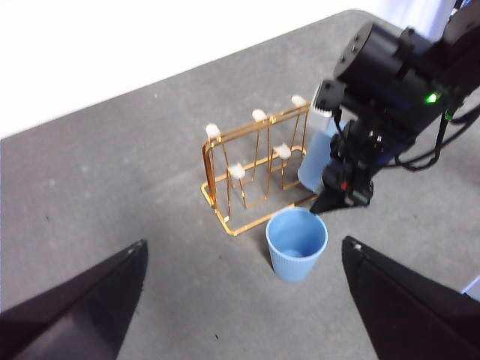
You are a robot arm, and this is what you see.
* **left or right from the gripper to the light blue cup at pixel (297, 236):** right
* **forward fingertip travel left to the light blue cup at pixel (297, 236):** 0.344 meters
